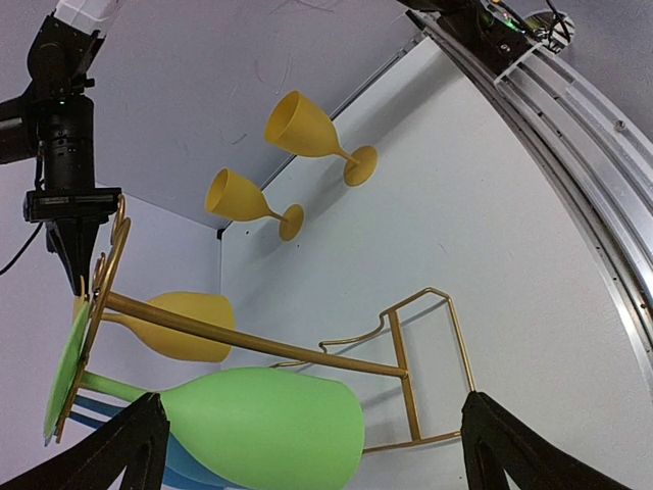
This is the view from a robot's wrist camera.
depth from camera for the spot at pixel (443, 74)
Use cm.
48.4

Tell me how far into the scene the spot at pixel (368, 369) sits, measured from the camera. Use cm.
29.6

How far away does the spot at pixel (495, 94) sit from the point where this was shot in cm?
40.2

Which one is farther, camera-wise: the spot at pixel (568, 404) or the spot at pixel (21, 180)?
spot at pixel (21, 180)

Which is nearer in depth, the spot at pixel (588, 378) or the spot at pixel (547, 254)?
spot at pixel (588, 378)

I need the actual distance from the spot at pixel (588, 378) to the spot at pixel (443, 74), not the on-screen one. Use cm.
46.5

In the actual world, the spot at pixel (495, 94) is how far from the spot at pixel (547, 254) in cm?
23.7

